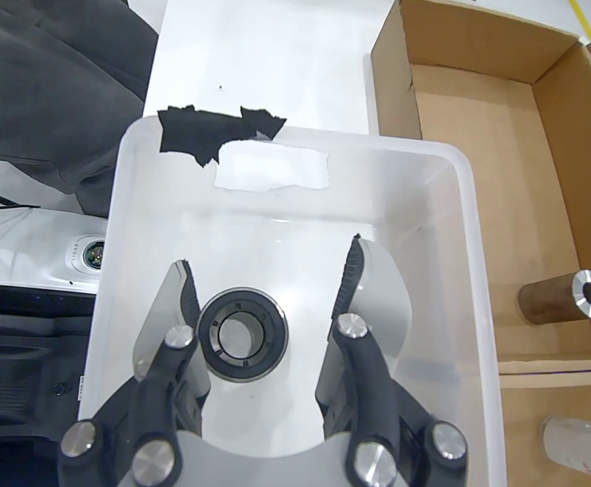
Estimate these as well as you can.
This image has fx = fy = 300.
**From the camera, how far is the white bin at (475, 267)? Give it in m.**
~0.16m.

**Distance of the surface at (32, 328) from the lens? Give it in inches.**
~20in.

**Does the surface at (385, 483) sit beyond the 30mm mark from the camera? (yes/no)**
Yes.

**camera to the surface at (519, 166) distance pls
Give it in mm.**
~315mm.

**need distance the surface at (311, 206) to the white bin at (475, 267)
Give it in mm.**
~126mm.

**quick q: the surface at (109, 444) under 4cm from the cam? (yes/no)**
No.

